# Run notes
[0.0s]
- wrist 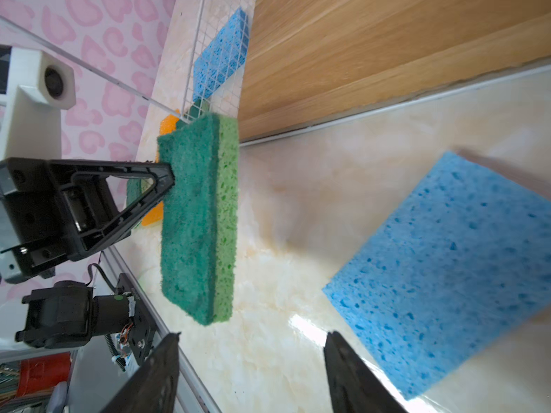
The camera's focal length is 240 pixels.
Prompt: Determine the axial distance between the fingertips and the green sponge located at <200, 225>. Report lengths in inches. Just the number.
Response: 2.4

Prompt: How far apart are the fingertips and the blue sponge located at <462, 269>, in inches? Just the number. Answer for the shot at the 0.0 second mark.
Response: 4.7

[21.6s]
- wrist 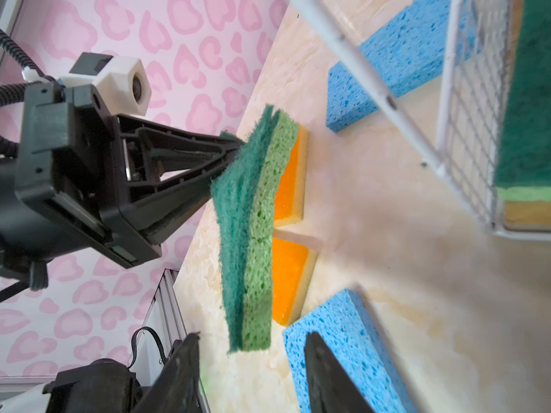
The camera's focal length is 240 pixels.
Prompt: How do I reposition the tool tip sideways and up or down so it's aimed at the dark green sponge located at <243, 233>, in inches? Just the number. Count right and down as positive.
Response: [-0.1, -1.2]

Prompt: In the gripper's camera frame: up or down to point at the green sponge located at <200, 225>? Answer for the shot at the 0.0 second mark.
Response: up

